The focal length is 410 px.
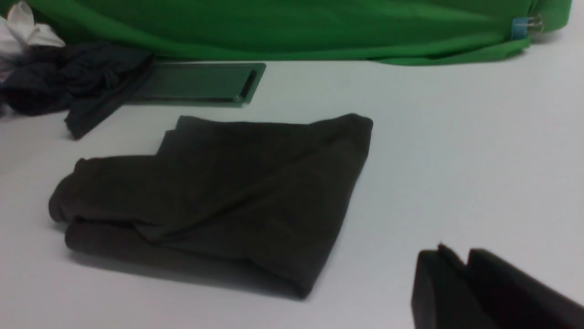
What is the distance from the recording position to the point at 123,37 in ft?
2.478

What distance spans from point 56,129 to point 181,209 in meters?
0.338

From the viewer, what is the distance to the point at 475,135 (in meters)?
0.531

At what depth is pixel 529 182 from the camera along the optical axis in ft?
1.538

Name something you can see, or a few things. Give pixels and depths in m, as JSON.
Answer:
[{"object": "shirt", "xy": [219, 192], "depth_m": 0.502}]

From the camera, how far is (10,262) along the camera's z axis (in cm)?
50.7

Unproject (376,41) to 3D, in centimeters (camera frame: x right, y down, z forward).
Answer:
(12.2, -20.9, 66.5)

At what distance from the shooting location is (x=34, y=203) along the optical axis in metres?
0.570

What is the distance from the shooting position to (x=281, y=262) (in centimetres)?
40.8

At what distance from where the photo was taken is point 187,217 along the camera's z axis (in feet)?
1.577

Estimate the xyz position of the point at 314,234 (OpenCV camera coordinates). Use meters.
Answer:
(0.014, 0.066, 0.435)

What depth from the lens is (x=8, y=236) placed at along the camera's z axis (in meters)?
0.536

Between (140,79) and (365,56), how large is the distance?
0.396m

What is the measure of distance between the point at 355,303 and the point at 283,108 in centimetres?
33.0

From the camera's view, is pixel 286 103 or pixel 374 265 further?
pixel 286 103

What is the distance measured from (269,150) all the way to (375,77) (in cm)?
22.1

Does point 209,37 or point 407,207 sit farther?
point 209,37

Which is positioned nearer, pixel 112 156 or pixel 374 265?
pixel 374 265
